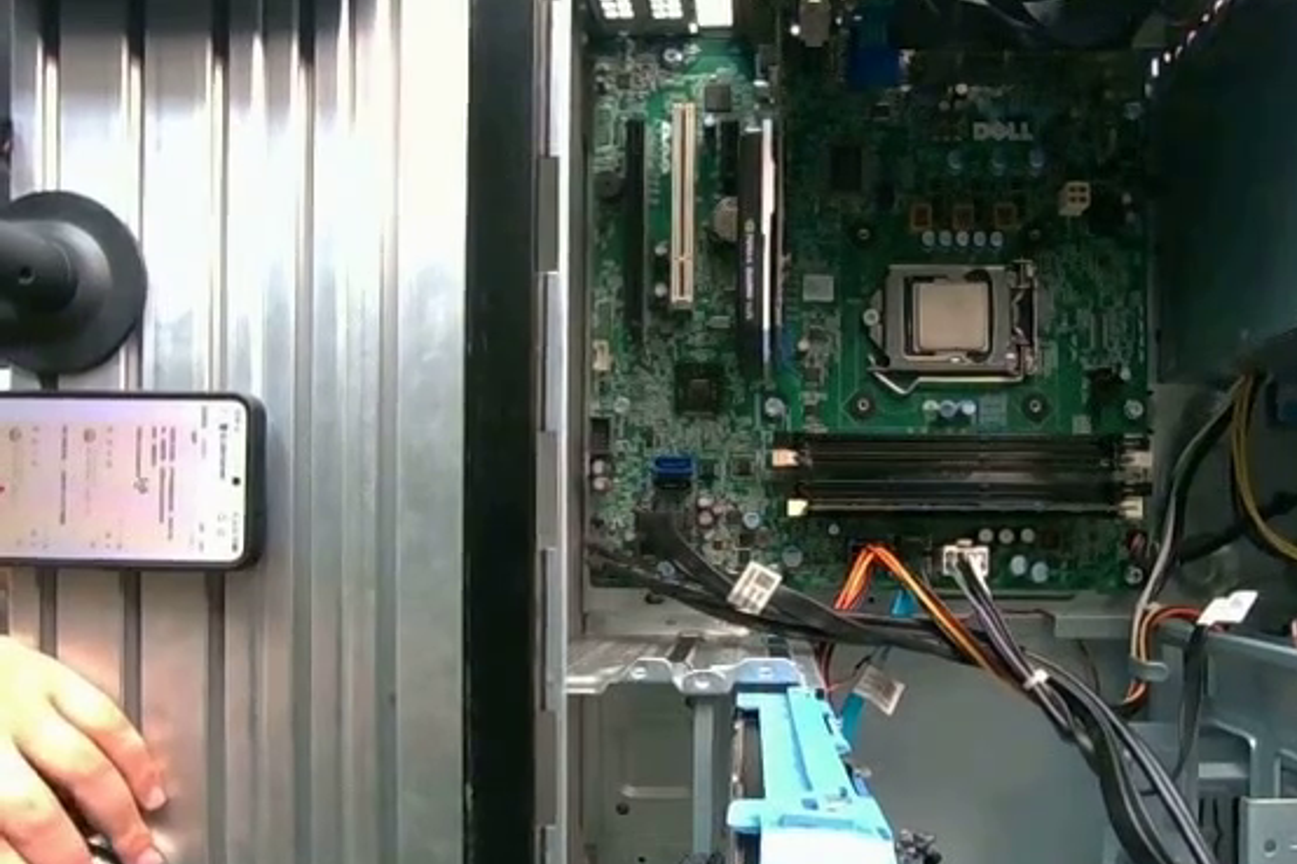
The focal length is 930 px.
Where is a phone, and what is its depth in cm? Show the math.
Position in the image: (118, 481)
Edges: (132, 394), (132, 567)
Apparent span = 567 - 394 = 173 px
Physical span ≈ 7.8 cm
Distance = focal length · physical span / apparent span = 930 · 7.8 / 173 = 41.9 cm
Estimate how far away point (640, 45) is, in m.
0.41
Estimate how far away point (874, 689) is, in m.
0.36
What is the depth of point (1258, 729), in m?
0.31
